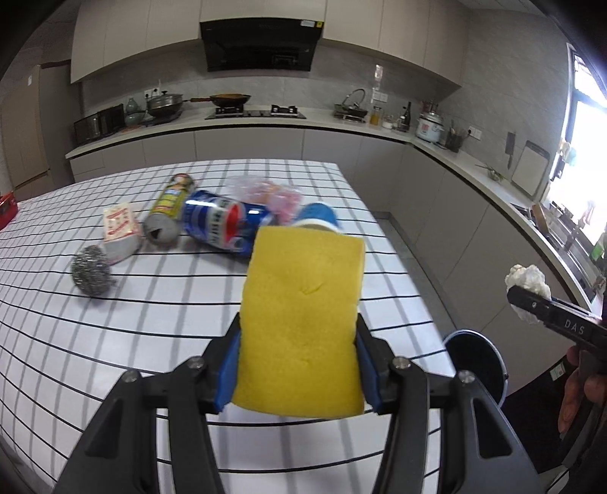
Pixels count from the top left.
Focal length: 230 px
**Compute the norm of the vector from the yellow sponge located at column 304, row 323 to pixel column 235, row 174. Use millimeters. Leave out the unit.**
438

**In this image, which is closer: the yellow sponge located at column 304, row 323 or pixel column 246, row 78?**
yellow sponge located at column 304, row 323

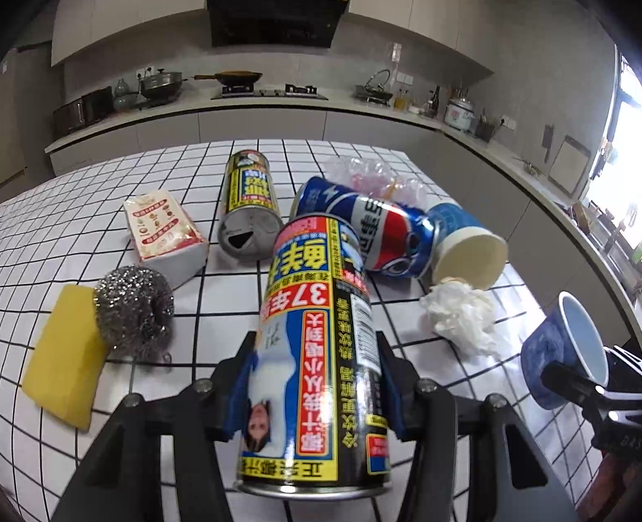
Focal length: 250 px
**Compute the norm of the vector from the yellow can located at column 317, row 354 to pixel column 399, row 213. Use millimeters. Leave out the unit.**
134

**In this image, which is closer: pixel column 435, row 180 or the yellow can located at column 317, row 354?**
yellow can located at column 317, row 354

